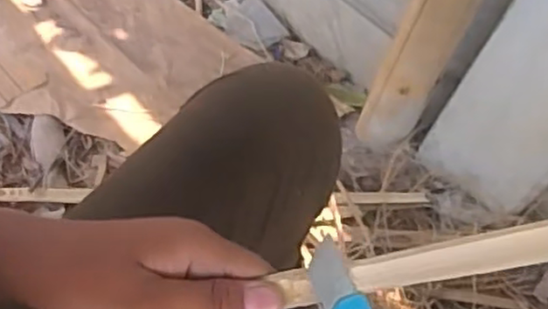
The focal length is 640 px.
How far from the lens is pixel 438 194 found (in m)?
1.117

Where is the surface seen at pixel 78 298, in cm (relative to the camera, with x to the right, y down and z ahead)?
(-8.9, 6.6, 28.1)

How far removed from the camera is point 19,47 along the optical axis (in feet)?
3.852

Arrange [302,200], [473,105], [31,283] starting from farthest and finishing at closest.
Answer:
[473,105]
[302,200]
[31,283]

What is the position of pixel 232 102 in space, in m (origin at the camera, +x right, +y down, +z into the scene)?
(-0.036, -0.042, 0.532)

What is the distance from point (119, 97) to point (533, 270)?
0.719 m

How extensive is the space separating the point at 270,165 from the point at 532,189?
65.5 centimetres

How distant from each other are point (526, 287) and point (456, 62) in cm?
36.3

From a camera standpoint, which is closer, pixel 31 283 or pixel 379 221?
pixel 31 283

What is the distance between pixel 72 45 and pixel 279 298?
1.020m

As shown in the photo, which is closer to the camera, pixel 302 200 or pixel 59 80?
pixel 302 200

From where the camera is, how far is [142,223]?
31.1cm

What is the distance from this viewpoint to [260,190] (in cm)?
52.9

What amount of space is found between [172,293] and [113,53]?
1006mm

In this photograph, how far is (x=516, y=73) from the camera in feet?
3.340

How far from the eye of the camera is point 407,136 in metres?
1.157

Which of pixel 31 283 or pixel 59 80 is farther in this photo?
pixel 59 80

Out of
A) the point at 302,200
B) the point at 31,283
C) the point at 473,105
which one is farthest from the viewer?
the point at 473,105

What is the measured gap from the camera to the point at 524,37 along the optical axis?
0.984 metres

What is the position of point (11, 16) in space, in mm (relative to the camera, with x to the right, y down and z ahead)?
(-524, -279, 1225)

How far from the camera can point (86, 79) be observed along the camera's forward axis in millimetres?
1154

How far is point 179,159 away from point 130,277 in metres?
0.254

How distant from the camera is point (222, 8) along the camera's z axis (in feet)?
4.428
